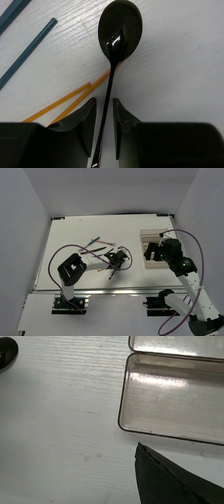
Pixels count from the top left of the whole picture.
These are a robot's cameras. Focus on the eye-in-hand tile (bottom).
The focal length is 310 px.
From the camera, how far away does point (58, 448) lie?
1.221ft

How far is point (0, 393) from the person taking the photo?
38.0 cm

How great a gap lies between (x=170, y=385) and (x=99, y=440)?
4.02 inches

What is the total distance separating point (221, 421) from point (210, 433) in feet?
0.056

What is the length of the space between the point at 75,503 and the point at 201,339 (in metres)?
0.239

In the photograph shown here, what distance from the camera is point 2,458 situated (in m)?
0.378

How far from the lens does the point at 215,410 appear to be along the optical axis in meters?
0.356

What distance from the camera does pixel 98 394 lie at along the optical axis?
0.370 metres

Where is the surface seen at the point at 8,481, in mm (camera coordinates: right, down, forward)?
(-131, 79, 377)

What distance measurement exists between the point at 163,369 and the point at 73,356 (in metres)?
0.108

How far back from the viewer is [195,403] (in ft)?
1.174

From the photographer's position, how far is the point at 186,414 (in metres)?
0.358

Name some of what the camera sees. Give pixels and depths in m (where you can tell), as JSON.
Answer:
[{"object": "clear divided tray", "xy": [221, 392]}, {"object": "spoon", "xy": [0, 352], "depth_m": 0.372}]

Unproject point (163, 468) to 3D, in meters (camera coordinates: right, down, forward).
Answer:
(0.018, 0.017, 0.115)

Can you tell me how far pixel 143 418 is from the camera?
1.190ft
